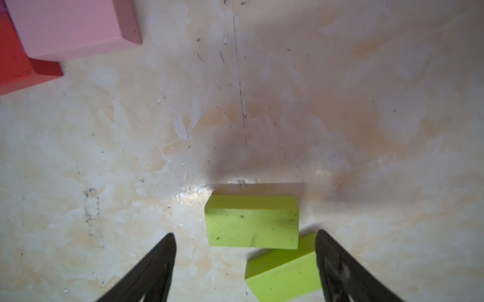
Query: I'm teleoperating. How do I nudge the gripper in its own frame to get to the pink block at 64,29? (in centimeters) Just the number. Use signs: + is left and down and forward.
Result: (9.8, -10.1, 4.6)
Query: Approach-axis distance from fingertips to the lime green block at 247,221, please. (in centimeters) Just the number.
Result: 1.8
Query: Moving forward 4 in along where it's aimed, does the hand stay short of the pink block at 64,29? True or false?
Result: false
